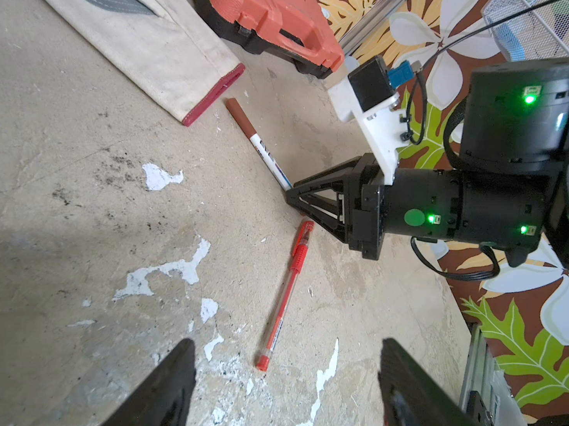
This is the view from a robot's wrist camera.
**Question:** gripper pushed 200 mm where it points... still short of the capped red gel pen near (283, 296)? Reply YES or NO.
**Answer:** NO

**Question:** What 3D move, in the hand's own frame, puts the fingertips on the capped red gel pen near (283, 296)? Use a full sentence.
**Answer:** In the end effector's own frame, reaching the capped red gel pen near (283, 296) takes a move of 5 mm left, 82 mm down and 110 mm forward.

